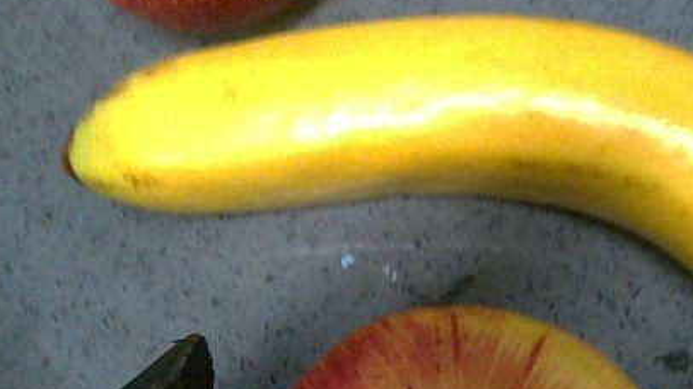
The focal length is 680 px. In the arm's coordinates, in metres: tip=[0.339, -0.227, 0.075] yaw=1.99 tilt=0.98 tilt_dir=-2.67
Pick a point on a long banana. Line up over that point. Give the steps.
Long banana: pixel (524, 123)
Spot straight below the gripper: (482, 345)
Gap right in the picture ≈ 0.010 m
Gap up in the picture ≈ 0.049 m
Picture right, in the arm's axes = (cos(yaw), sin(yaw)) = (cos(1.99), sin(1.99)) = (-0.407, 0.913)
Picture up, in the arm's axes = (-sin(yaw), cos(yaw)) = (-0.913, -0.407)
Move = gap right × picture right + gap up × picture up = 0.010 × (-0.407, 0.913) + 0.049 × (-0.913, -0.407) = (-0.049, -0.011) m
New position = tip + move = (0.339, -0.227) + (-0.049, -0.011) = (0.290, -0.238) m
Length of the move = √((-0.049)² + (-0.011)²) = 0.050 m
Lined up already (within 0.02 m)? 0.050 ≥ 0.02, so no
